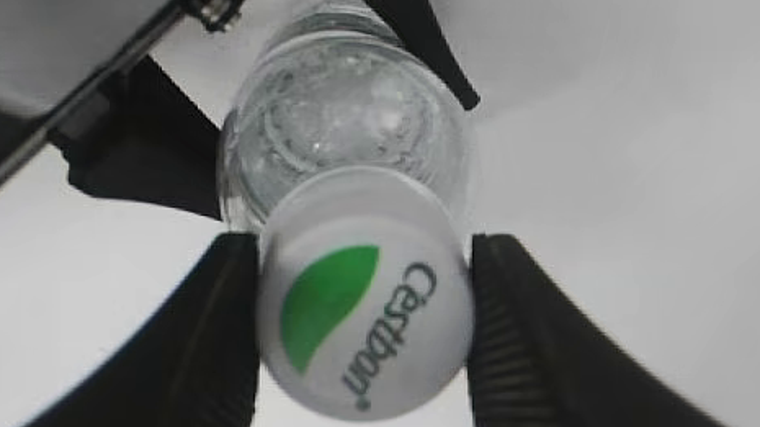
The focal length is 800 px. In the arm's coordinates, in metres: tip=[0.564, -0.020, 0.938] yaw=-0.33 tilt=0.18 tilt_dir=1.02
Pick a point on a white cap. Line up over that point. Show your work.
White cap: pixel (363, 318)
Spot straight below the gripper: (367, 295)
Error right in the picture ≈ -0.002 m
Error up in the picture ≈ 0.003 m
Picture right, in the arm's axes = (cos(yaw), sin(yaw)) = (cos(-0.33), sin(-0.33)) = (0.946, -0.324)
Picture up, in the arm's axes = (-sin(yaw), cos(yaw)) = (0.324, 0.946)
Move = error right · picture right + error up · picture up = -0.002 · (0.946, -0.324) + 0.003 · (0.324, 0.946) = (-0.001, 0.003) m
New position = tip + move = (0.564, -0.020) + (-0.001, 0.003) = (0.563, -0.017) m
Length of the move = √((-0.001)² + 0.003²) = 0.003 m
Lined up already (within 0.02 m)? 0.003 < 0.02, so yes
